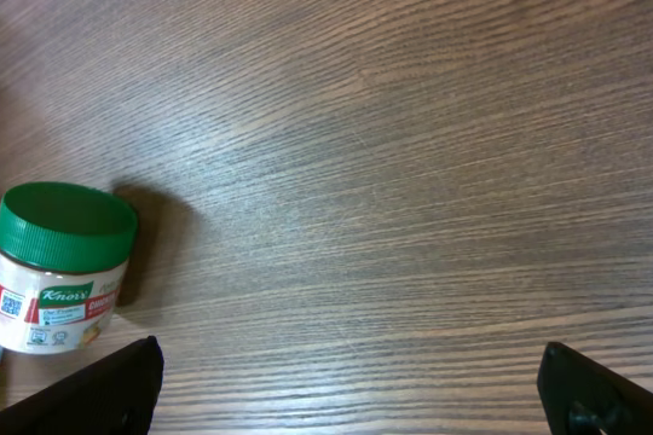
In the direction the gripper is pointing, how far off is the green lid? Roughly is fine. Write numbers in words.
eleven centimetres

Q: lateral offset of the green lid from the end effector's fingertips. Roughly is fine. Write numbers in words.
left: fifteen centimetres

